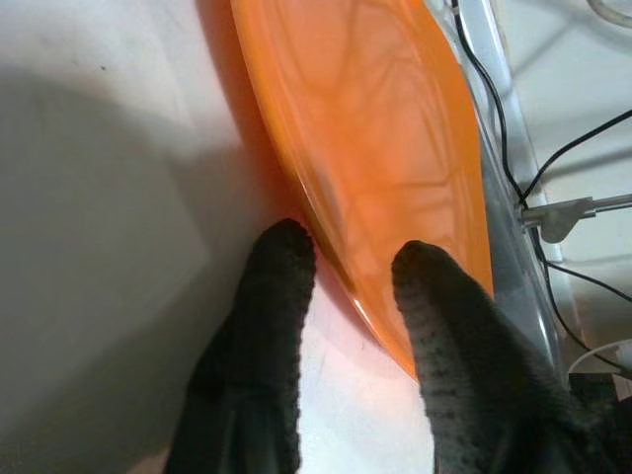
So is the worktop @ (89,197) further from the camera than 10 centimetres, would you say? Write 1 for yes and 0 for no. 0
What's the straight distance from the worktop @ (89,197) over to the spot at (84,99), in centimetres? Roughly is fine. 2 centimetres.
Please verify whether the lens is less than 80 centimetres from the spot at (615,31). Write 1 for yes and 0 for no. 1
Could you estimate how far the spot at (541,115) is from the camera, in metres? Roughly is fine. 0.47 metres.
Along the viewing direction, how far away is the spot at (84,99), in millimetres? 72 millimetres.
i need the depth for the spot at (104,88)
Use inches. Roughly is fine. 3 inches.
